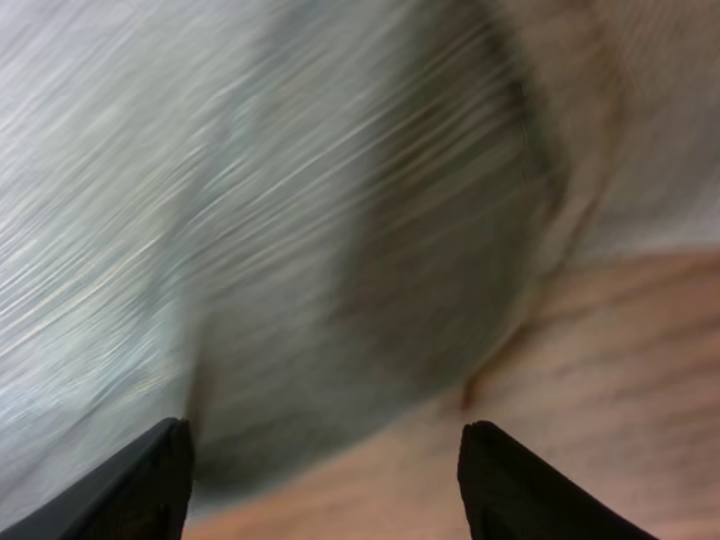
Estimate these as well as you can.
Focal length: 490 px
Input: Find the distance between the point at column 69, row 135 and the camera.
[a] 0.010 m
[b] 0.021 m
[c] 0.041 m
[d] 0.082 m
Output: [d] 0.082 m
Input: Find the distance between the point at column 375, row 291 and the camera.
[a] 0.196 m
[b] 0.091 m
[c] 0.019 m
[d] 0.042 m
Output: [b] 0.091 m
Input: Find the distance between the point at column 611, row 444 and the camera.
[a] 0.101 m
[b] 0.022 m
[c] 0.048 m
[d] 0.011 m
Output: [a] 0.101 m
